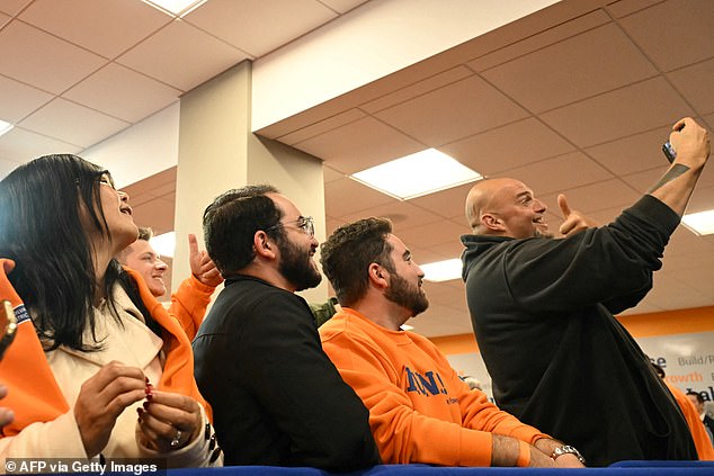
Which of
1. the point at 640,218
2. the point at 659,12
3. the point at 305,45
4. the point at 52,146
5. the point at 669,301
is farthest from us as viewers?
the point at 669,301

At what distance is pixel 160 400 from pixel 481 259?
3.64ft

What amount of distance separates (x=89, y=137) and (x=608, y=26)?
3254mm

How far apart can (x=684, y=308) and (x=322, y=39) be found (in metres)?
7.75

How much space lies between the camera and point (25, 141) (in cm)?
407

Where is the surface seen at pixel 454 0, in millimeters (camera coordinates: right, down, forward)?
(424, -1035, 2719)

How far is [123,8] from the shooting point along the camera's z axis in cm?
290

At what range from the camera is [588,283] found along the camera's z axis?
1.46m

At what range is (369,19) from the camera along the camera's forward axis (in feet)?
9.76

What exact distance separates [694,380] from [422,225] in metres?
5.48

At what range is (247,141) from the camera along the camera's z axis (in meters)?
3.38

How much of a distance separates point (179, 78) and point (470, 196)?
2.17m

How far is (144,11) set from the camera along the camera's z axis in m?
2.94

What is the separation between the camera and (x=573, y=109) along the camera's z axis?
11.2ft

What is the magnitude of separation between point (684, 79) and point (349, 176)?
2048 mm

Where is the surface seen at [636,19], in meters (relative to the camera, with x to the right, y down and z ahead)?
(1.19, -0.93, 2.65)

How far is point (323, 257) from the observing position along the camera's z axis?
1.90m

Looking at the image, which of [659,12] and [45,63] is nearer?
[659,12]

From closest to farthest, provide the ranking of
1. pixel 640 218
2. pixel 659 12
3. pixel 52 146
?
pixel 640 218
pixel 659 12
pixel 52 146

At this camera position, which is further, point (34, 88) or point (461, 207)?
point (461, 207)

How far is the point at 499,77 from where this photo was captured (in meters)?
3.04

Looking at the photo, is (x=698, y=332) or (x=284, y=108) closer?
(x=284, y=108)

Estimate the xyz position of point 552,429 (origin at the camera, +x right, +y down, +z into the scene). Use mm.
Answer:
(483, 473, 1541)
